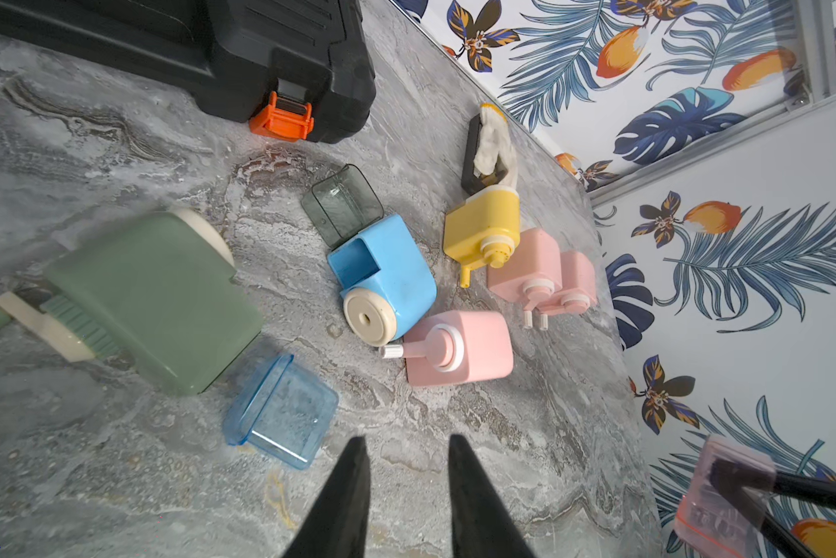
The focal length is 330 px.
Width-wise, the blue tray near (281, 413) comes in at 6 cm.
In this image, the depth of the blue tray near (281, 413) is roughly 21 cm.
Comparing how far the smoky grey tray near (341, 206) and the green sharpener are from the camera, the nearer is the green sharpener.
